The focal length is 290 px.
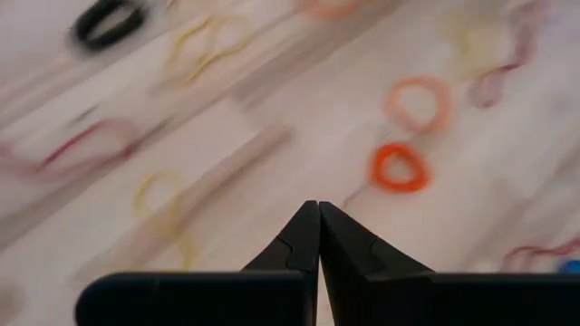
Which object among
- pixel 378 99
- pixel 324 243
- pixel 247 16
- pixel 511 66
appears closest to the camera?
pixel 324 243

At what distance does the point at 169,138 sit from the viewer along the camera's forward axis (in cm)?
23.4

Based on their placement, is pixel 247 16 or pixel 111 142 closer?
pixel 111 142

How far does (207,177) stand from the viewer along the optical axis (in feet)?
0.78

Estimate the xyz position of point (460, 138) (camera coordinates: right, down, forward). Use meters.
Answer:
(0.173, -0.028, 0.299)

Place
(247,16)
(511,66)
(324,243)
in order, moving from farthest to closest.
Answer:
(511,66) → (247,16) → (324,243)

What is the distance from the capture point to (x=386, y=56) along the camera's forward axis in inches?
11.30

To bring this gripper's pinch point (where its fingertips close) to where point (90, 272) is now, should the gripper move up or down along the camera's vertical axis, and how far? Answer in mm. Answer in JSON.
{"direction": "down", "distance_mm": 59}

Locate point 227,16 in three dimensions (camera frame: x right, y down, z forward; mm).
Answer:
(-56, -130, 254)

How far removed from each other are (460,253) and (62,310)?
34.0cm

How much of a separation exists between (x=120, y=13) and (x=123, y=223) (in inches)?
6.50

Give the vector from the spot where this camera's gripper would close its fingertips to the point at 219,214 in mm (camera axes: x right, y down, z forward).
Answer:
(-69, 20, 128)

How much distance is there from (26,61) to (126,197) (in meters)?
0.12

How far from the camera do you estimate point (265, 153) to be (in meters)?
0.25

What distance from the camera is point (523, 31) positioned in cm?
33.1

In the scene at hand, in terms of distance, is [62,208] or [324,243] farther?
[62,208]

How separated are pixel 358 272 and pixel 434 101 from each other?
11.13 inches

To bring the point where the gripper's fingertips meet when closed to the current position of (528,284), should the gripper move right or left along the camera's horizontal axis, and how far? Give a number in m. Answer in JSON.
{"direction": "right", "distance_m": 0.018}

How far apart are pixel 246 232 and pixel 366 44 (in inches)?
8.18

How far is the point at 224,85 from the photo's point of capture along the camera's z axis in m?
0.25

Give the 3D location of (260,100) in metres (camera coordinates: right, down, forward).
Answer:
(-0.028, -0.056, 0.254)

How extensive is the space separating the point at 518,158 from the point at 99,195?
0.40m

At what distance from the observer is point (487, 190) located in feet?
0.99

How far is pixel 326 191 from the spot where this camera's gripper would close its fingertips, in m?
0.15

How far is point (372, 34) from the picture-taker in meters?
0.29

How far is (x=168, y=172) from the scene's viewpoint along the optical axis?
23.1cm
